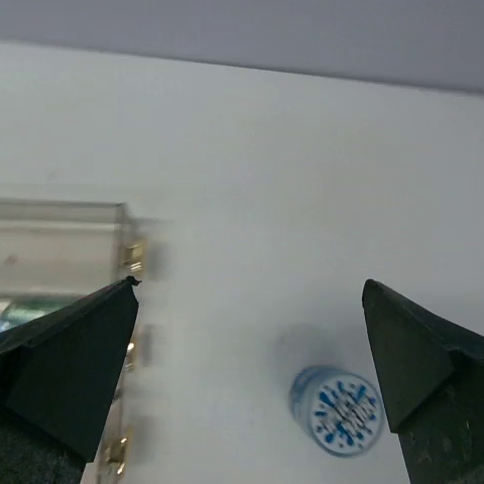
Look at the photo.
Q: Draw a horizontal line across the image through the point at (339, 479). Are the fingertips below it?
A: No
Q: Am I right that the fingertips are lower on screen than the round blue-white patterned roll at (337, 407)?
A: No
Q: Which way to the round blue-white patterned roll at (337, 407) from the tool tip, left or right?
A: Right
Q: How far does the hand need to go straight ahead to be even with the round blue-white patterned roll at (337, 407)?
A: 16 mm
